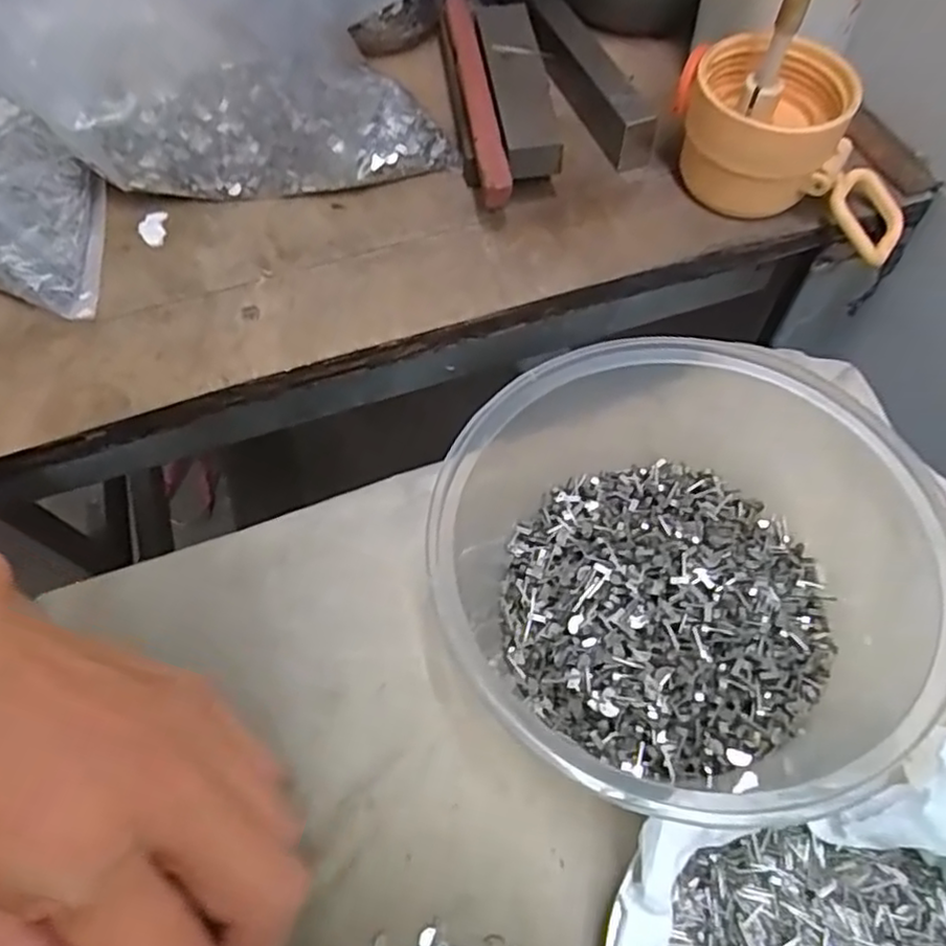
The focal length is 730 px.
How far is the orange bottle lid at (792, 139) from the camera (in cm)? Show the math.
Endpoints: (698, 46), (882, 265)
Actual size: about 12.1 cm
Apparent size = sqrt((882 - 698)^2 + (265 - 46)^2) = 286 px
Depth = focal length * actual size / apparent size = 730 * 12.1 / 286 = 30.9 cm
